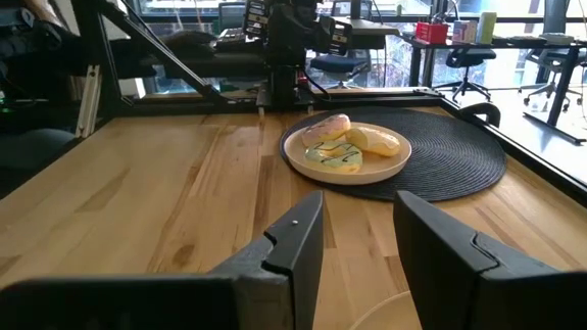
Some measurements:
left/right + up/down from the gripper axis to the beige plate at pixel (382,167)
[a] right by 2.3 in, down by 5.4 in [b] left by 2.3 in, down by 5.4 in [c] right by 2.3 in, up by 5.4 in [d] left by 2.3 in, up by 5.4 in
a

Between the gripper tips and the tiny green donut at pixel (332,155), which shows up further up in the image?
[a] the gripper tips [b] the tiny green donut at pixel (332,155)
b

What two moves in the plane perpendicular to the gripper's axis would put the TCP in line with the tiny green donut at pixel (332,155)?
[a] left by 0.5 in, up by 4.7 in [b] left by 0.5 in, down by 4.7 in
b

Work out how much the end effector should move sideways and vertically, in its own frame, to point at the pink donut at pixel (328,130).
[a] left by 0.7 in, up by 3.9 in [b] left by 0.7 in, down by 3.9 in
b

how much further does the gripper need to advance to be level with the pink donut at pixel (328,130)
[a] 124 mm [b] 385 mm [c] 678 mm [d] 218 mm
b

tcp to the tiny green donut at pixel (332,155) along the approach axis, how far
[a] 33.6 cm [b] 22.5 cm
a

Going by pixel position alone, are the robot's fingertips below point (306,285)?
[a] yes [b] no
b

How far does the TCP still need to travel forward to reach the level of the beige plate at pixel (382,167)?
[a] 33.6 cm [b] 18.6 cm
a

